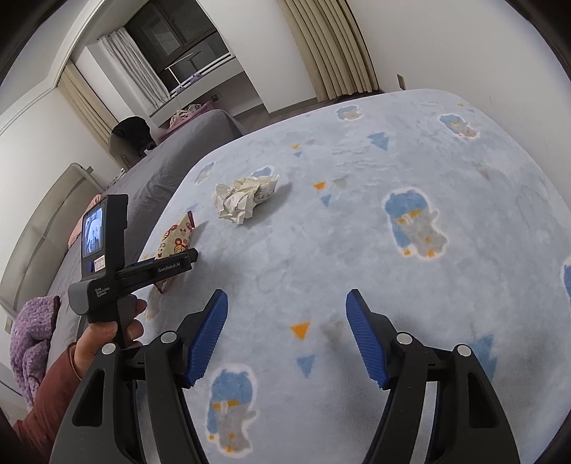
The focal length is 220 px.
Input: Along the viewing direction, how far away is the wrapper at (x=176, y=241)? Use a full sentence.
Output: The wrapper at (x=176, y=241) has a depth from the camera of 28.7 cm.
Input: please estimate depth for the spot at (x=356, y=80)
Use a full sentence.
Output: The estimated depth of the spot at (x=356, y=80) from the camera is 132.4 cm.
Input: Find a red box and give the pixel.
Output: This photo doesn't show any red box.
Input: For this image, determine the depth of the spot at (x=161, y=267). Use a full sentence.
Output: The spot at (x=161, y=267) has a depth from the camera of 19.4 cm.
